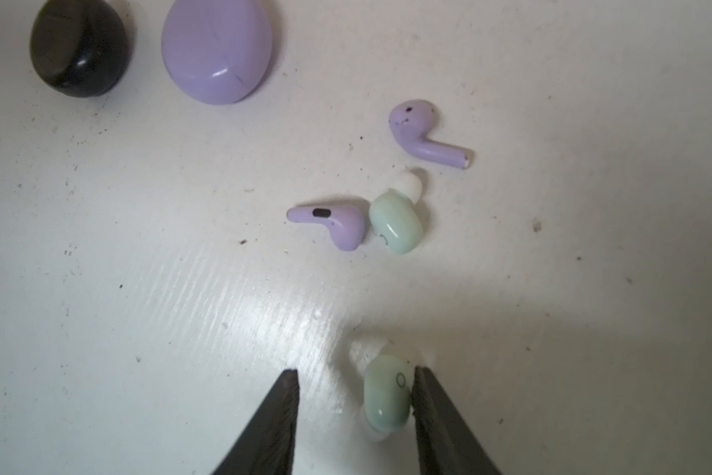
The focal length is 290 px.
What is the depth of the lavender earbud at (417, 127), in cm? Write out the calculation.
True size ~ 2.6 cm
Edge pixels: (399, 104), (446, 165)
Apparent size = sqrt((446 - 399)**2 + (165 - 104)**2) = 77 px
Distance = focal length * true size / apparent size = 290 * 2.6 / 77 = 9.8 cm
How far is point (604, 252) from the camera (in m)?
0.095
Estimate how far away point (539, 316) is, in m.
0.098
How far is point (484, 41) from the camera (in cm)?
11.0
